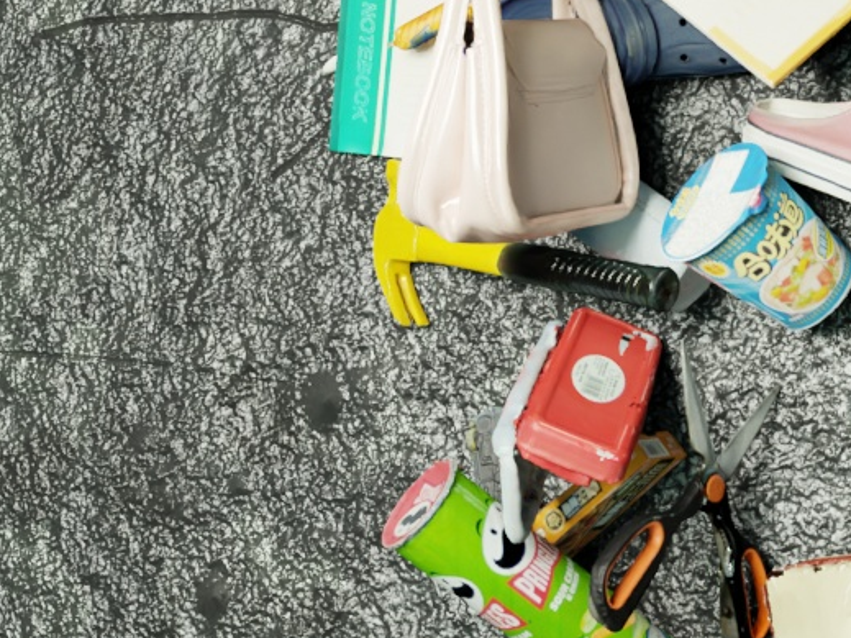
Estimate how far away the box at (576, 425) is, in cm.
104.0
